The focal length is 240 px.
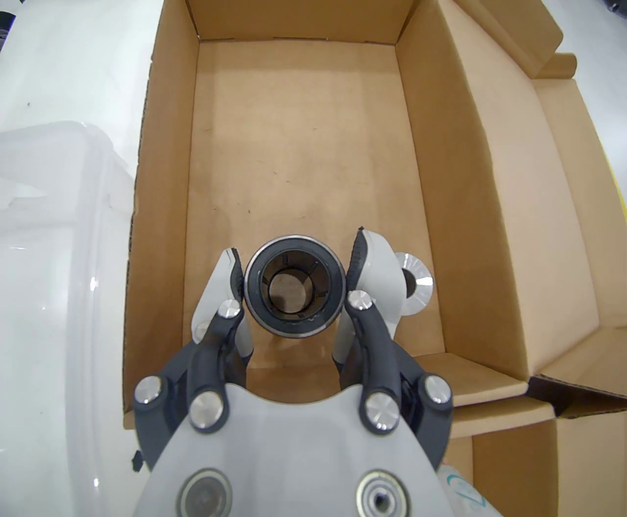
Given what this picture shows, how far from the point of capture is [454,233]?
0.170 m

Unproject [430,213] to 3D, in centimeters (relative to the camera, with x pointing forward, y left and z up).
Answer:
(19.5, -10.8, 3.1)

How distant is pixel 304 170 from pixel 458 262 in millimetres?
143

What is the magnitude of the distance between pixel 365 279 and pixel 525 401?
0.408ft

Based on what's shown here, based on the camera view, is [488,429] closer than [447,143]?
Yes

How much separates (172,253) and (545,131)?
39.2 cm

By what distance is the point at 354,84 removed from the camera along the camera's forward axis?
222 millimetres

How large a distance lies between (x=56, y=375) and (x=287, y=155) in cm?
25.2

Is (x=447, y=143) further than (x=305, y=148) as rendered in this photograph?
No

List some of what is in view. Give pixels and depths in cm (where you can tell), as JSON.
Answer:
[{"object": "black ring", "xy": [254, 299]}, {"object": "cardboard box", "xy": [293, 147], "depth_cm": 20.7}, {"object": "silver disc", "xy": [417, 285], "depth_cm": 13.8}]

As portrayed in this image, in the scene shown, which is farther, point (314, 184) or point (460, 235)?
point (314, 184)

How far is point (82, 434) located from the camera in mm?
78

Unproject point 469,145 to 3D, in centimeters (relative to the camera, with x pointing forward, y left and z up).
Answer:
(15.5, -11.5, 7.3)

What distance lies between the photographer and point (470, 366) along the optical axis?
0.145 meters

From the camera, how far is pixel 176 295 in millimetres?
166

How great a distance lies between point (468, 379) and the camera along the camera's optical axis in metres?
0.129

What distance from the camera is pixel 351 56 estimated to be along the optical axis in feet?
0.750

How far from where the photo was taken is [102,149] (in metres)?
0.097
